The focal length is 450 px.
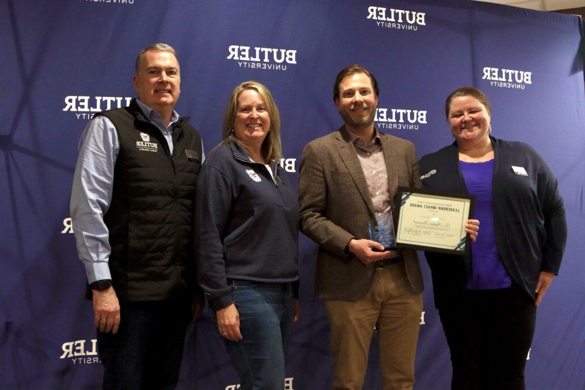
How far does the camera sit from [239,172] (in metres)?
1.70

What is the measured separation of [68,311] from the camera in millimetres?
2268

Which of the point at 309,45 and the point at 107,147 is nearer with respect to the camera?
the point at 107,147

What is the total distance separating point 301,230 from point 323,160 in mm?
327

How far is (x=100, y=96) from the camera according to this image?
2340 millimetres

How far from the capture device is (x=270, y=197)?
172 centimetres

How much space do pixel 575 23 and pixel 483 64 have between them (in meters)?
0.86

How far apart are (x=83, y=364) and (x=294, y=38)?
2079 mm

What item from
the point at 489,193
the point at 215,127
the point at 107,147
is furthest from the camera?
the point at 215,127

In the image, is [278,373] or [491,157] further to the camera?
[491,157]

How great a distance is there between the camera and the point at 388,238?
1906 millimetres

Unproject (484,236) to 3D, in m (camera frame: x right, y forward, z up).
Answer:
(0.85, 2.01, -0.18)

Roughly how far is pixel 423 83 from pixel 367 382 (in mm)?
1857

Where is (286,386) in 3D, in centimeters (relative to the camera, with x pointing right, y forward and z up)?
(-3, 254, -108)

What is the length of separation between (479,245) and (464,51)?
1517 millimetres

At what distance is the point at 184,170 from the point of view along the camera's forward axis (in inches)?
68.8

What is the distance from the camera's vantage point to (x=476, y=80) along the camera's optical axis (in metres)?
2.96

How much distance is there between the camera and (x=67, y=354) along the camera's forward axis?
226 centimetres

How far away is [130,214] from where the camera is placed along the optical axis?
5.26ft

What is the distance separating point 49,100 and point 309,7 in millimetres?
1508

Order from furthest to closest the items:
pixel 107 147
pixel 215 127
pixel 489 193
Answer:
1. pixel 215 127
2. pixel 489 193
3. pixel 107 147

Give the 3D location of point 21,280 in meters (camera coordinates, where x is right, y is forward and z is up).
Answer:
(-1.32, 2.21, -0.41)

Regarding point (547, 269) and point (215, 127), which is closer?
point (547, 269)
